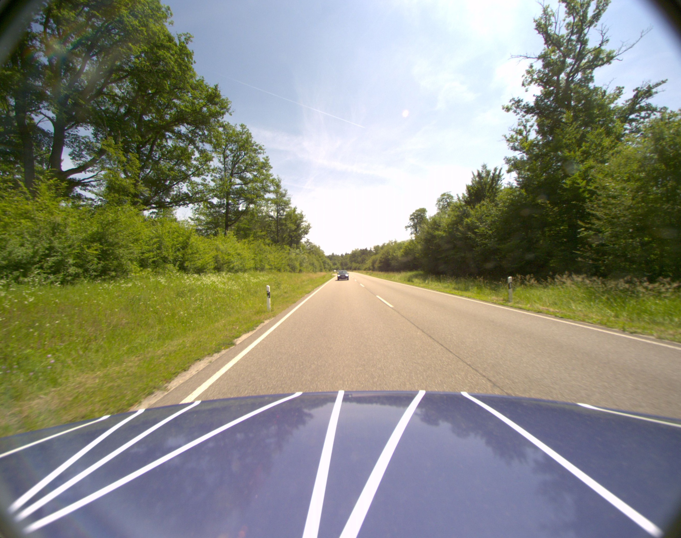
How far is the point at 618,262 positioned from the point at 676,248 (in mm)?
2549

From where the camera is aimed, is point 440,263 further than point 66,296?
Yes

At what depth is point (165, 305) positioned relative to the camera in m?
9.08

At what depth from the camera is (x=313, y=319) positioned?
8.18 meters

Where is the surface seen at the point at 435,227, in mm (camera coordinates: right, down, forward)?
(12149, -5788, 31155)

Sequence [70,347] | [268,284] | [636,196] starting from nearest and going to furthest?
[70,347] → [636,196] → [268,284]

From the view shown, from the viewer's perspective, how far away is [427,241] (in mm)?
31281

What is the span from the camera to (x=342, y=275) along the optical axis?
118ft

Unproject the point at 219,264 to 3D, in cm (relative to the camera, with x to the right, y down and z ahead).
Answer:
(-930, -53, 1821)

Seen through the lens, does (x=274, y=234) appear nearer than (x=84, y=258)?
No

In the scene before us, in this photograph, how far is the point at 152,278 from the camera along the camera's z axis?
38.8 ft

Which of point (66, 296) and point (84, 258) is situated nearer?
point (66, 296)

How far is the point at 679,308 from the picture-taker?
245 inches

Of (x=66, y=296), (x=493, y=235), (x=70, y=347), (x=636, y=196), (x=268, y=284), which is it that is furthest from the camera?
(x=493, y=235)

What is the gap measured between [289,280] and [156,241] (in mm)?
16872

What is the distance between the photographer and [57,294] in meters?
6.63

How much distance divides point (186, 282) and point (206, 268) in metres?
4.84

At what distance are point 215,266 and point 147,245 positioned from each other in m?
5.96

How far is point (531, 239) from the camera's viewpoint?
16.6 meters

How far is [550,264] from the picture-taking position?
15320mm

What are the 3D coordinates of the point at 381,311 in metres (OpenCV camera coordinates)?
(1.52, 1.55, 9.27)

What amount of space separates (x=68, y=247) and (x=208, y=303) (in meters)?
4.66

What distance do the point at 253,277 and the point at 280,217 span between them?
28891 millimetres
